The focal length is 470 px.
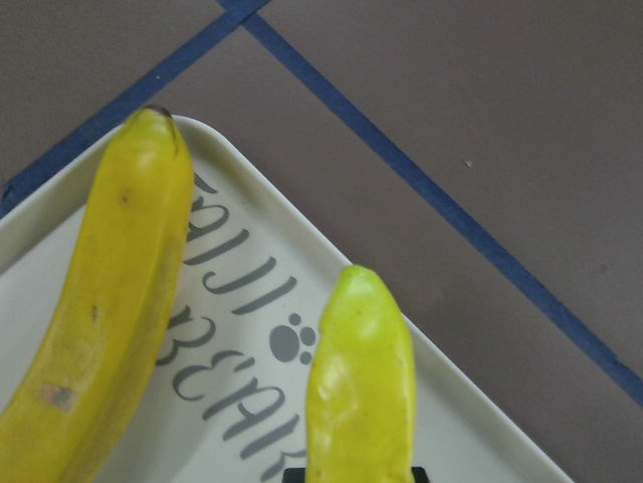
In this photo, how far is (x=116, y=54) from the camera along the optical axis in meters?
0.20

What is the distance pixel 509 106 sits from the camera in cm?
22.4

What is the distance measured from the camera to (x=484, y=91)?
0.22 metres

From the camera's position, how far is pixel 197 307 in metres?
0.18

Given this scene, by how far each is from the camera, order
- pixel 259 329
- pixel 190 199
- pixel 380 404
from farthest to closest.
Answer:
pixel 259 329 > pixel 190 199 > pixel 380 404

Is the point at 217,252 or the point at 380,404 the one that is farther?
the point at 217,252

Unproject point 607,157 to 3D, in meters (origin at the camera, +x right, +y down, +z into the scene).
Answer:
(0.138, -0.042, 0.225)

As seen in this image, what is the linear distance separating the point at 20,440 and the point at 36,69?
15.1 cm

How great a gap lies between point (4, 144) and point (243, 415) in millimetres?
146

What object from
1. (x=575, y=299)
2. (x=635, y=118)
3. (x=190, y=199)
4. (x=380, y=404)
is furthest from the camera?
(x=635, y=118)

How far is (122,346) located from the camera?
0.453 feet

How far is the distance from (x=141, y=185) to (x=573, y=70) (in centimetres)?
21.2

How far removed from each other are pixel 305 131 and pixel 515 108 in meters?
0.10

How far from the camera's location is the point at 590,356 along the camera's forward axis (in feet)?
0.67

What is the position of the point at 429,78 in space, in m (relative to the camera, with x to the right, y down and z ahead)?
(0.051, -0.078, 0.221)

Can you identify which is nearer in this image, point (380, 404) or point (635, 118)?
point (380, 404)

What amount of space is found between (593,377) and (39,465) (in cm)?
21.0

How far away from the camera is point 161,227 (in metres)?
0.15

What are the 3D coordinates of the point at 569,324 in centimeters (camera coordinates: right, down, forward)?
(10.9, 3.5, 20.5)

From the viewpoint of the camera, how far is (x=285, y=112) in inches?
8.24

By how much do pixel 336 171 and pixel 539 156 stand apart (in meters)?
0.10

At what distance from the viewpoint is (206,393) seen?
0.579 feet

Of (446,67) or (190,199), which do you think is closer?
(190,199)
